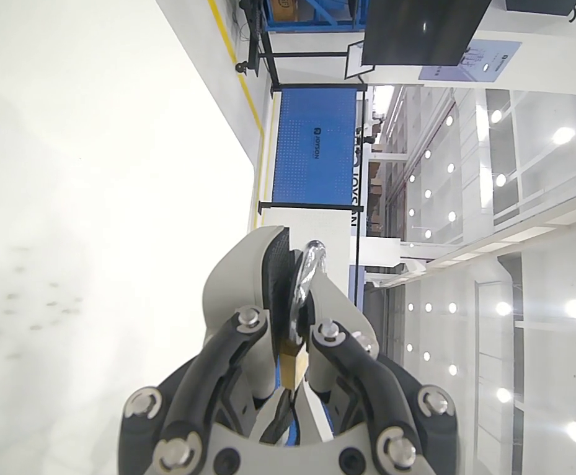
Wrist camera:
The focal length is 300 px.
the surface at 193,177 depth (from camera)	0.4 m
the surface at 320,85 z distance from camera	3.5 m
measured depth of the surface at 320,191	3.4 m
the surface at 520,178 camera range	4.8 m
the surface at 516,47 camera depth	2.8 m
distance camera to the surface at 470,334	5.8 m
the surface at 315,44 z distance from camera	3.0 m
